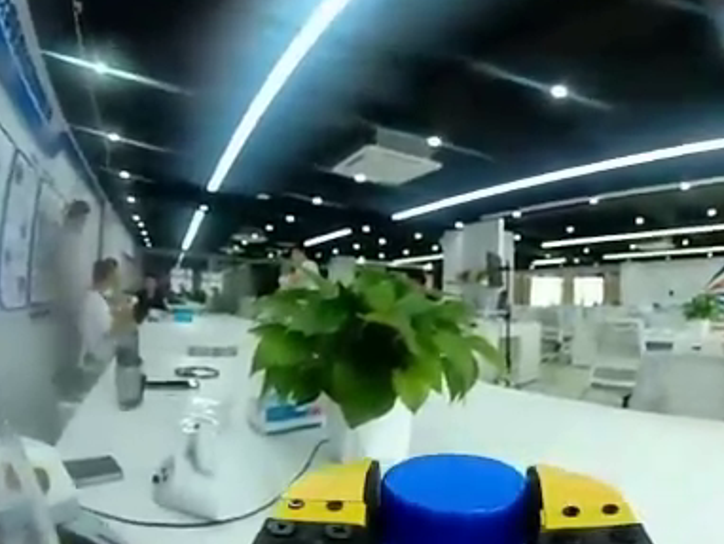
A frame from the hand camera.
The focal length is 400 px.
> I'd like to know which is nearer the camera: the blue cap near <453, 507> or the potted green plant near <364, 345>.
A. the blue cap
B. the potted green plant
A.
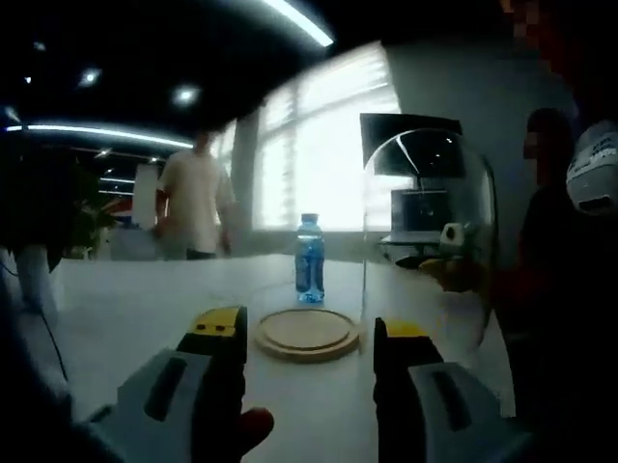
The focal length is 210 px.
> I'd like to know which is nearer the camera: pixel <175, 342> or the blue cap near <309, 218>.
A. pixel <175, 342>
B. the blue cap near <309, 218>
A.
